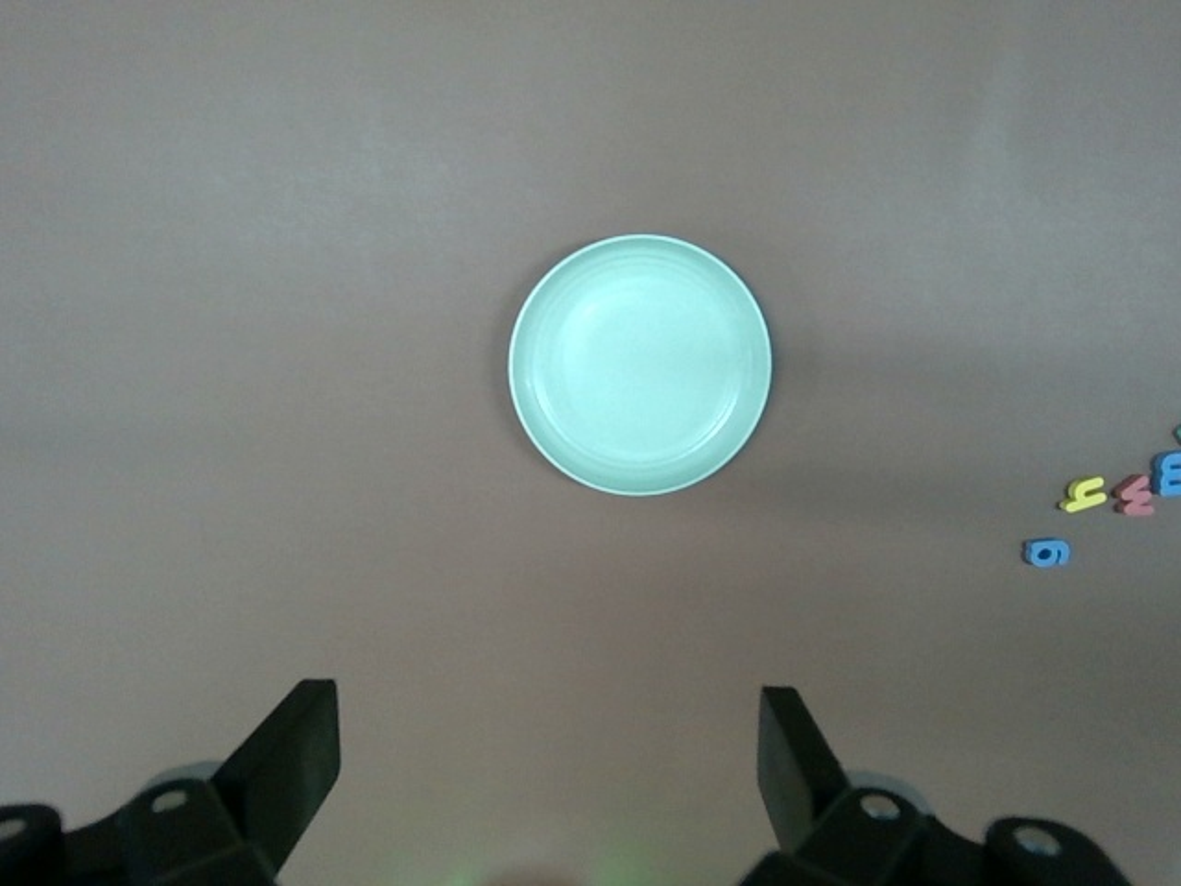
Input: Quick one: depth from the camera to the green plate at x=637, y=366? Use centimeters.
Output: Roughly 56.5 cm from the viewpoint.
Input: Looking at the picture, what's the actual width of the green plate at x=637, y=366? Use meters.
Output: It's about 0.201 m across.
